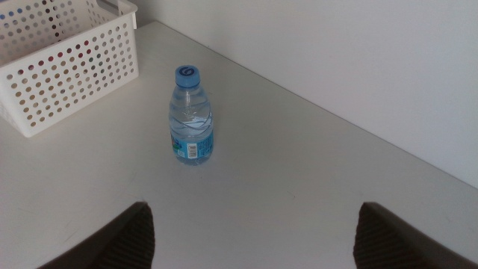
With the gripper opened to 20 mm, will the bottle fit between the fingers?
Options: Yes | No
Answer: No
